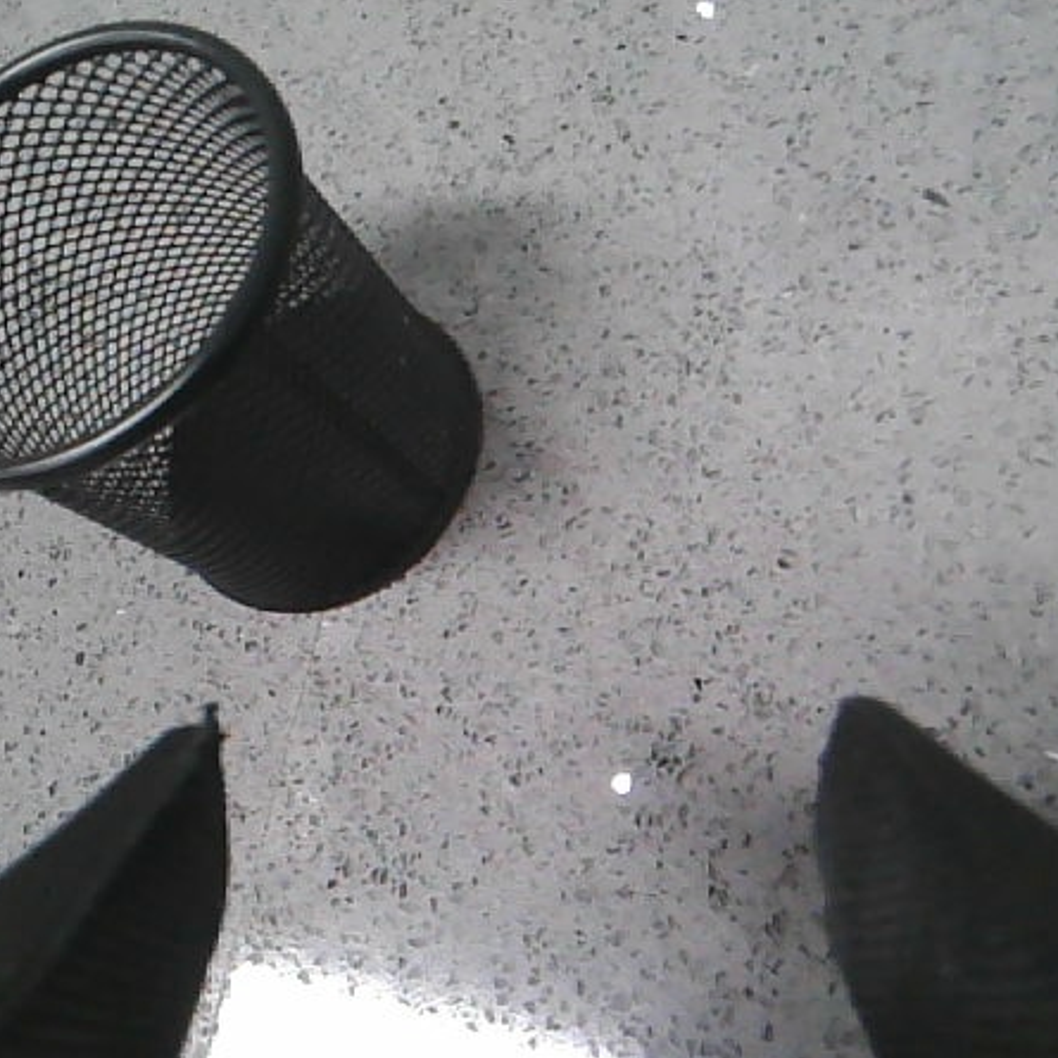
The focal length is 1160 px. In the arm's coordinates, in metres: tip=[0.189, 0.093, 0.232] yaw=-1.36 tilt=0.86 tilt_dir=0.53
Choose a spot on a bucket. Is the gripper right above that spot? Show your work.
Bucket: pixel (326, 462)
Spot straight below the gripper: (749, 899)
Offset right in the picture ≈ -0.062 m
Offset up in the picture ≈ 0.078 m
Picture right, in the arm's axes = (cos(yaw), sin(yaw)) = (cos(-1.36), sin(-1.36)) = (0.209, -0.978)
Picture up, in the arm's axes = (-sin(yaw), cos(yaw)) = (0.978, 0.209)
Move = offset right × picture right + offset up × picture up = -0.062 × (0.209, -0.978) + 0.078 × (0.978, 0.209) = (0.063, 0.077) m
New position = tip + move = (0.189, 0.093) + (0.063, 0.077) = (0.252, 0.170) m
Length of the move = √(0.063² + 0.077²) = 0.099 m
Lined up (within 0.02 m)? 0.099 ≥ 0.02, so no
